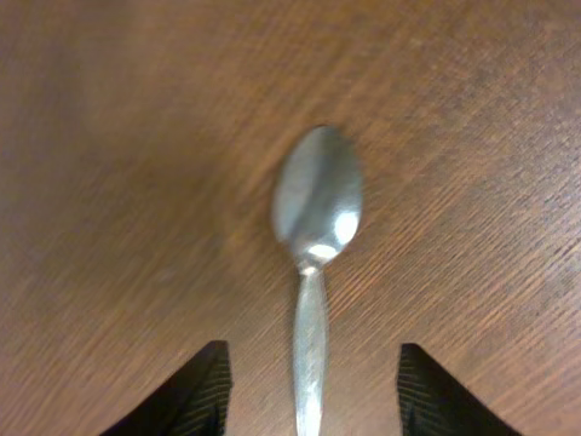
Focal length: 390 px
Find the depth of the surface at [471, 310]. (in centimetres) Answer: ~13.2 cm
How far off is the surface at [471, 310] from the surface at [349, 46]? (in centimetres) Answer: ~9.6 cm
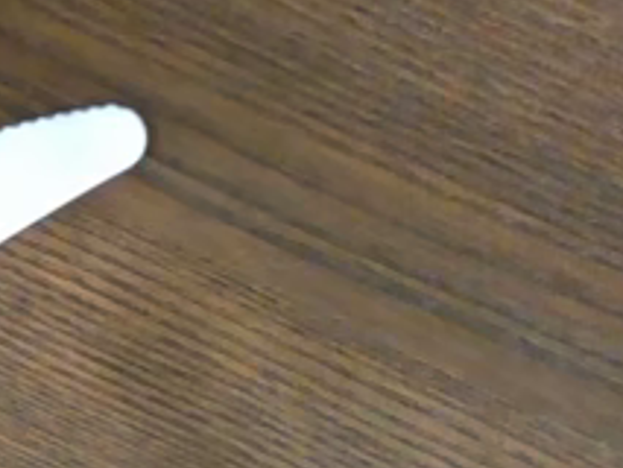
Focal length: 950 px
Find the depth of the surface at [530, 454]. (in centimetres) Answer: ~17.2 cm
How far off is the surface at [136, 106] from the surface at [346, 165]? (in centimetres) Answer: ~3.7 cm
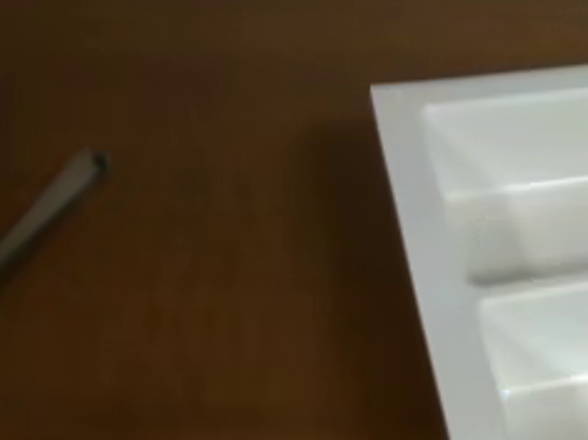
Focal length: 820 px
Find the depth of the surface at [494, 48]. (in centimetres) Answer: ~46.0 cm
How far off is the surface at [494, 48] from the surface at [136, 403]? (in centimetres) Answer: ~27.9 cm
